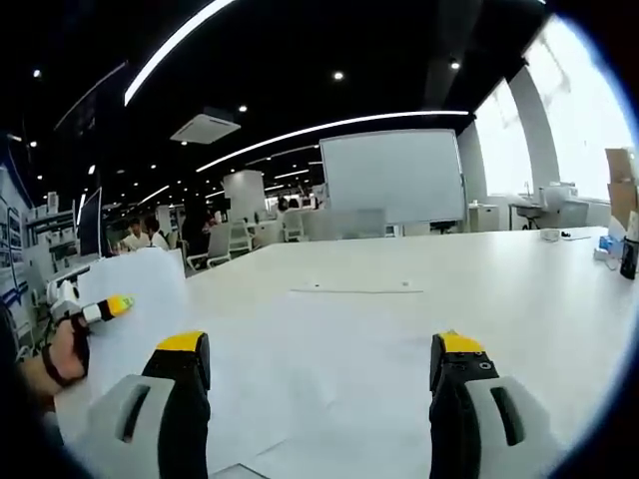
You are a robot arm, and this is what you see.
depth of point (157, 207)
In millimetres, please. 4633
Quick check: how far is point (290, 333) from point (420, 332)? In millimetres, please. 194
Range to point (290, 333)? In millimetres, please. 301
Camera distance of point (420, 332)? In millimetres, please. 250
